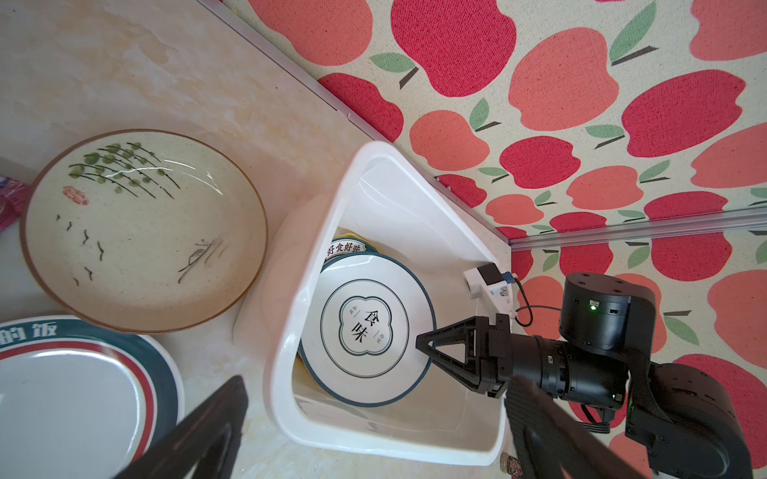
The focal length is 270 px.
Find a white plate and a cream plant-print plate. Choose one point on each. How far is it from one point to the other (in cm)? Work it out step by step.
White plate: pixel (371, 310), depth ≈ 33.0 cm
Cream plant-print plate: pixel (145, 216), depth ≈ 25.8 cm
Difference across the image ≈ 24.0 cm
Depth difference = 33.0 - 25.8 = 7.2 cm
Total distance = sqrt(difference across the image^2 + depth difference^2) = sqrt(24.0^2 + 7.2^2) = 25.1 cm
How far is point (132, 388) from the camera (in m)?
0.238
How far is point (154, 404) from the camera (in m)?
0.244
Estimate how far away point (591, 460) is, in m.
0.060
